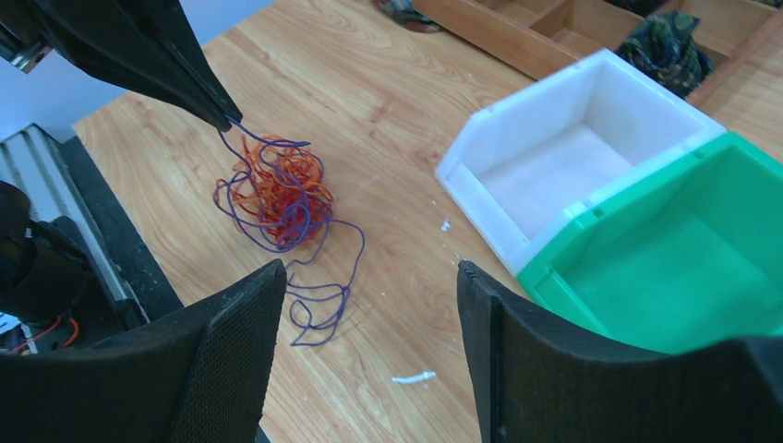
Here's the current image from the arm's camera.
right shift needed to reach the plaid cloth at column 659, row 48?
yes
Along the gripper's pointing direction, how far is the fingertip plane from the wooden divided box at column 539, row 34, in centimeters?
Roughly 32.6 centimeters ahead of the tips.
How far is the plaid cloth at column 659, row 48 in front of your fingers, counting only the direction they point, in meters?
Still 0.275 meters.
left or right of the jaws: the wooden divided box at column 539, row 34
I'm going with right.
